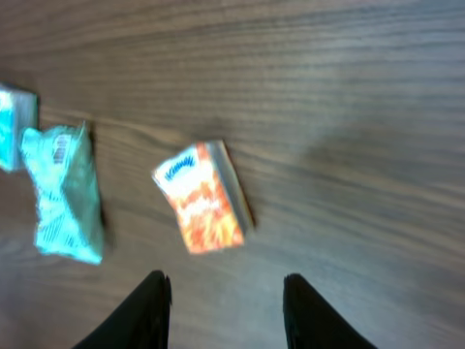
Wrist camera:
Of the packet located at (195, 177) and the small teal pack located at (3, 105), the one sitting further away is the small teal pack.
